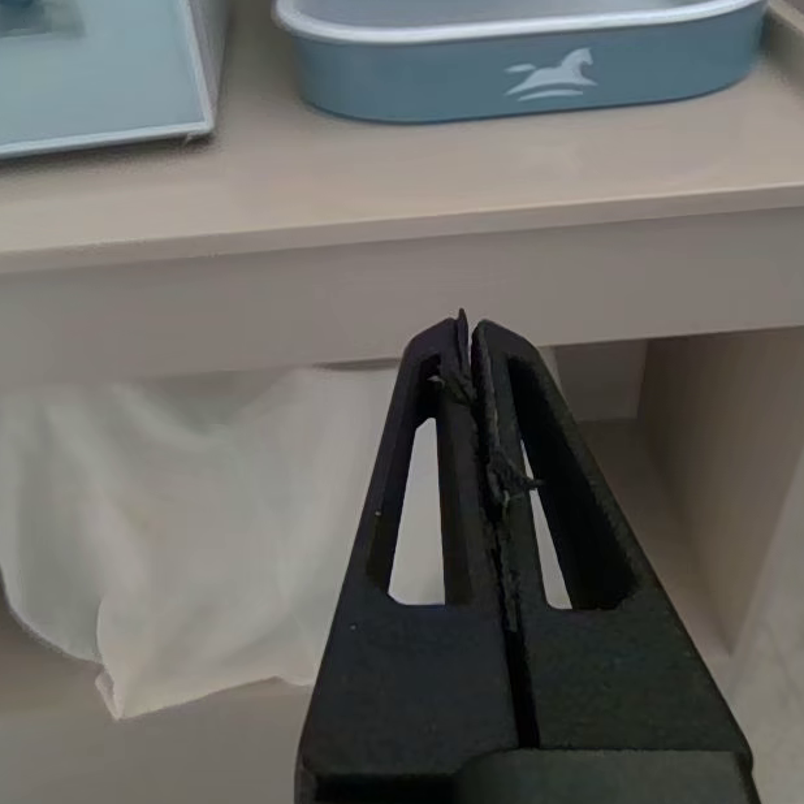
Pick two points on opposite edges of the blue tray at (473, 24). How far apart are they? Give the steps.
True size ≈ 31.9 cm
Opposite edges: (279, 24), (764, 24)
Size in the image = 764 - 279 = 485 px
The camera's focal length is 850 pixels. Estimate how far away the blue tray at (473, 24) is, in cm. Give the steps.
Depth = focal length * true size / size in the image = 850 * 31.9 / 485 = 55.9 cm
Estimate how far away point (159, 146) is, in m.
0.549
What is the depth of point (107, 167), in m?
0.529
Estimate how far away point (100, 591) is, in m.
0.775
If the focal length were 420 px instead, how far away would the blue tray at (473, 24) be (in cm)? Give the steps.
Depth = focal length * true size / size in the image = 420 * 31.9 / 485 = 27.6 cm
